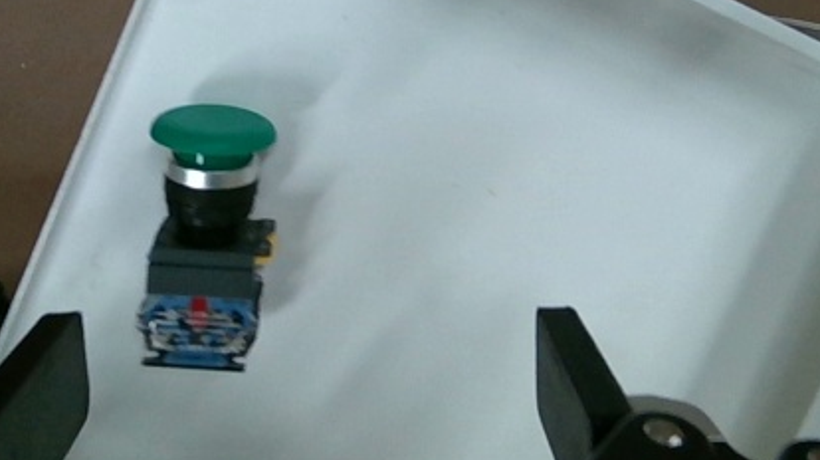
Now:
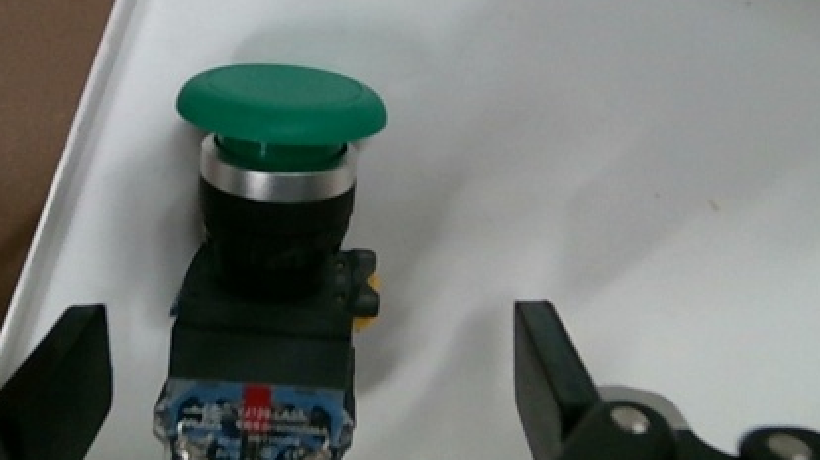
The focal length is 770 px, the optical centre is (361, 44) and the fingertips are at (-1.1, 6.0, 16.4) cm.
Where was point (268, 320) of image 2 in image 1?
[206, 260]
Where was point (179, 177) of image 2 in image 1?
[155, 166]
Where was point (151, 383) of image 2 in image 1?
[135, 297]
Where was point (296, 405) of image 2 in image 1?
[222, 309]
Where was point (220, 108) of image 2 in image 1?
[174, 134]
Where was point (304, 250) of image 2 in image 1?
[226, 217]
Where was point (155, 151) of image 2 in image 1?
[140, 148]
